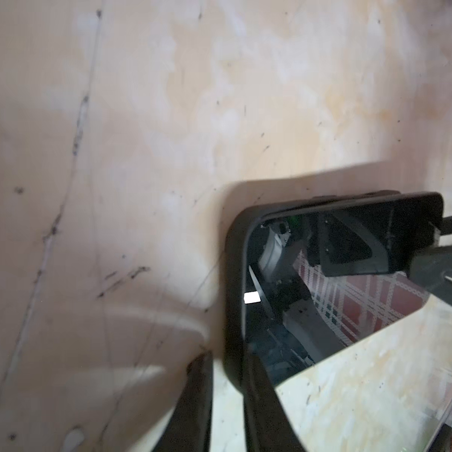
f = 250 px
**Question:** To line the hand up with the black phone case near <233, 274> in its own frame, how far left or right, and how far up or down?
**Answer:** right by 0.3 cm; up by 2.9 cm

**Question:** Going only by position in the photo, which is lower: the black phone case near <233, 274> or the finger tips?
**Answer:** the finger tips

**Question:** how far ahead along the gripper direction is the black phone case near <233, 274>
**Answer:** around 1.6 cm

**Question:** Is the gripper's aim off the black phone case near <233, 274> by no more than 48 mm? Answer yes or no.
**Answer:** yes

